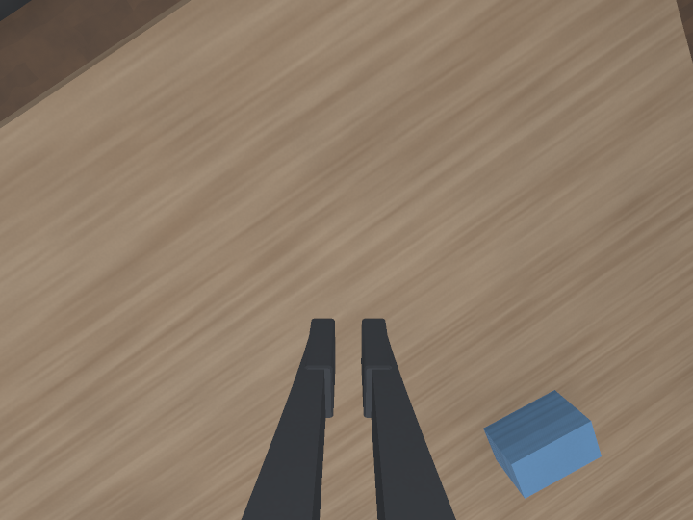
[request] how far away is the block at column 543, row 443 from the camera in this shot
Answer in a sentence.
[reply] Its depth is about 17.2 centimetres.
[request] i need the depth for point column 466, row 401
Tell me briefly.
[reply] Close to 18.5 centimetres.
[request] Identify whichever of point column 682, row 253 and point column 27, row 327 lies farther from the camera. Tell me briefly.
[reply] Looks like point column 682, row 253.
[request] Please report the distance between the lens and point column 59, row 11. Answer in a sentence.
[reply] The depth is 64.5 centimetres.
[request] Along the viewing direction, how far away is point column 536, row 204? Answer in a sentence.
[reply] I'd say 16.5 centimetres.
